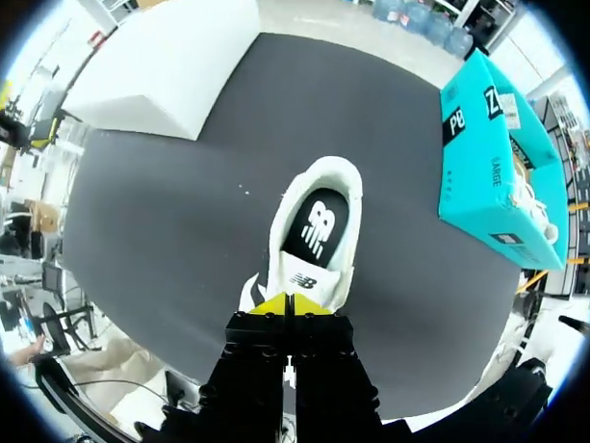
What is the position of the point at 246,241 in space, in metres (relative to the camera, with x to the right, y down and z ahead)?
(-0.065, 0.027, 0.271)

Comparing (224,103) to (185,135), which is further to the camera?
(224,103)

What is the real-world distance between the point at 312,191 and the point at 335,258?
0.079 metres

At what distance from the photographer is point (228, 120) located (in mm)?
286

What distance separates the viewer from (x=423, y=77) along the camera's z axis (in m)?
0.290

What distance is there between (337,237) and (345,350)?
0.560ft

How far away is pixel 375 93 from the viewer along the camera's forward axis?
0.943 feet

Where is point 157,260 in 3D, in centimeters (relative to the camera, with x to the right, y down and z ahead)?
(-22.2, 6.3, 27.1)

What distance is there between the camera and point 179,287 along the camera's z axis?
0.876 feet

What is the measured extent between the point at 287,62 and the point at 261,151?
198 millimetres

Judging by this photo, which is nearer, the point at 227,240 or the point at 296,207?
the point at 296,207

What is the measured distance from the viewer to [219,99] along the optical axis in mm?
289

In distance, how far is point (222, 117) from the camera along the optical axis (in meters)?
0.286

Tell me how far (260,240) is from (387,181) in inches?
7.94

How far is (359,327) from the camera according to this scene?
259 millimetres

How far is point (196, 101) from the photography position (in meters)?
0.238

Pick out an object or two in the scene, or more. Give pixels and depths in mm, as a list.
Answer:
- tongue (303,281): 164 mm
- insole (316,225): 231 mm
